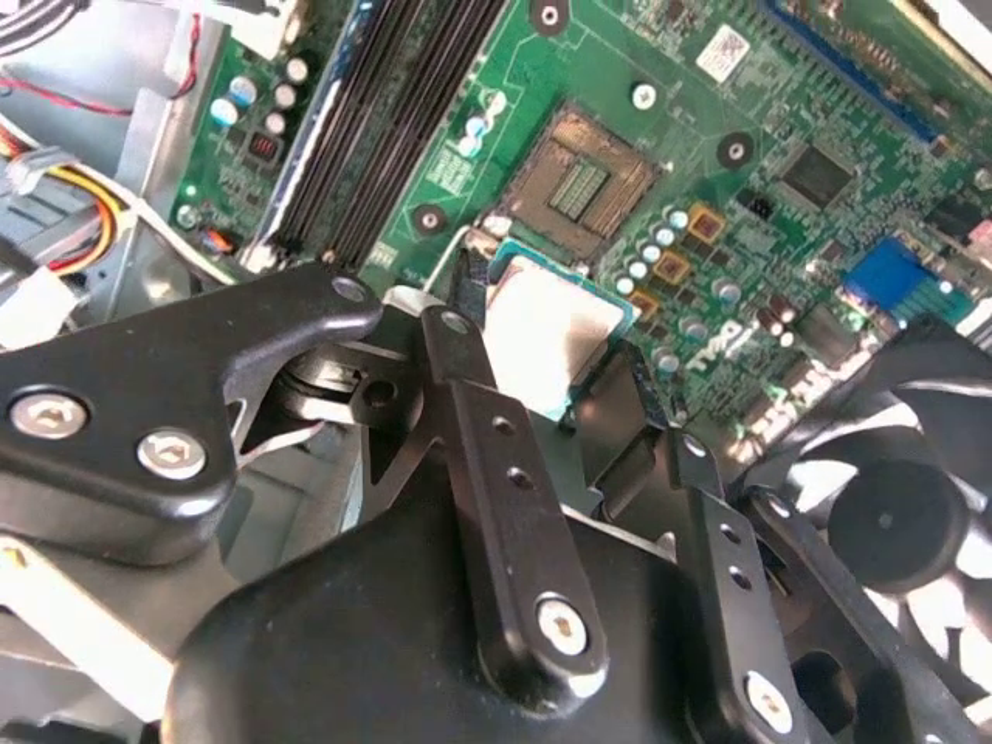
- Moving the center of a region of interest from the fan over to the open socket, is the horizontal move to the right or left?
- left
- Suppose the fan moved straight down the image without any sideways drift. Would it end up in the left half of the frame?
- no
